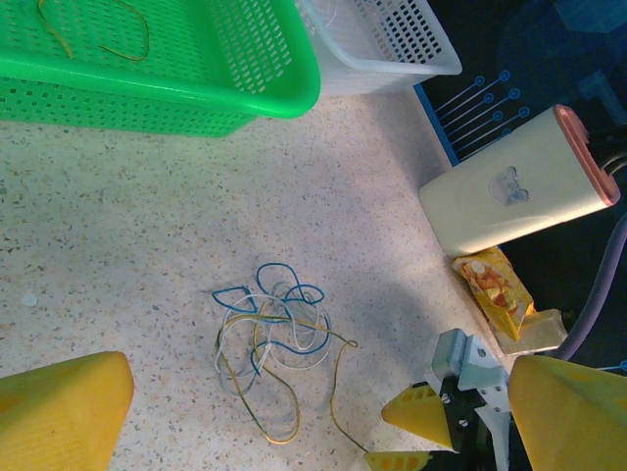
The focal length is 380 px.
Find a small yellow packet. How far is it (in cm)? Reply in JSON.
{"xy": [500, 291], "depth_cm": 52.0}
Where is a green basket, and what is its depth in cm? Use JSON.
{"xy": [227, 63], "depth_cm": 38.3}
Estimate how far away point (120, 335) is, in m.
0.24
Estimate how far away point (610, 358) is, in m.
0.62
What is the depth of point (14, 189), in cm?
23.8
